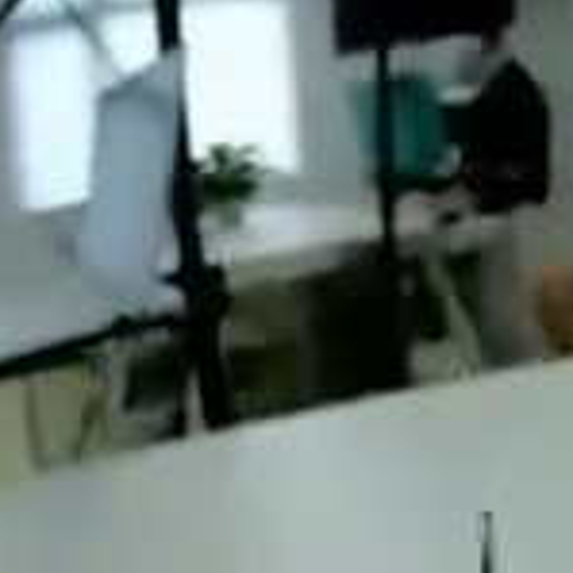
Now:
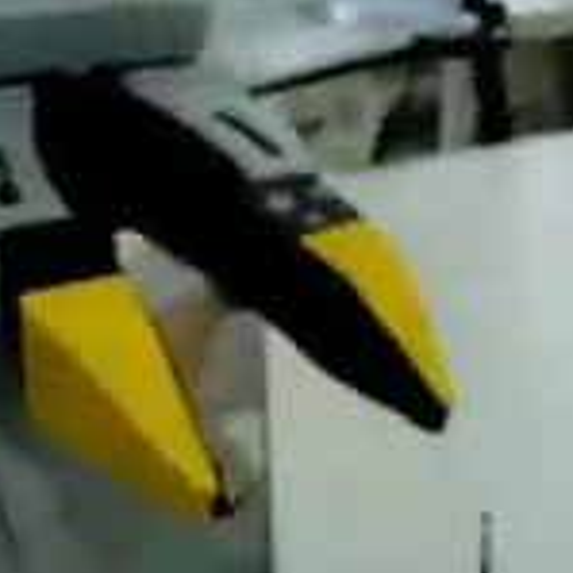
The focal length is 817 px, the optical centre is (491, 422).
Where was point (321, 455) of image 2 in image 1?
out of view
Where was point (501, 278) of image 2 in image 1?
out of view
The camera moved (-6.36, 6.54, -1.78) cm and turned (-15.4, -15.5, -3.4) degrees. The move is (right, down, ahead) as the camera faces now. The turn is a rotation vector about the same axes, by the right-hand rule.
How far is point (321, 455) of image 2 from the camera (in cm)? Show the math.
Match in image 1: out of view, so can't triangulate
Depth: about 35.8 cm
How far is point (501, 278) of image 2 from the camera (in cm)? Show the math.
Match in image 1: out of view, so can't triangulate
Depth: about 48.9 cm
